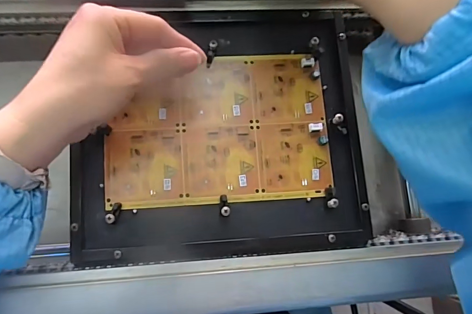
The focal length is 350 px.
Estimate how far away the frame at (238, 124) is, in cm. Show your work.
Edges: (69, 148), (361, 148)
Physical size ≈ 27.4 cm
Size in pixels = 361 - 69 = 292 px
Distance from the camera = focal length · physical size / size in pixels = 350 · 27.4 / 292 = 32.8 cm
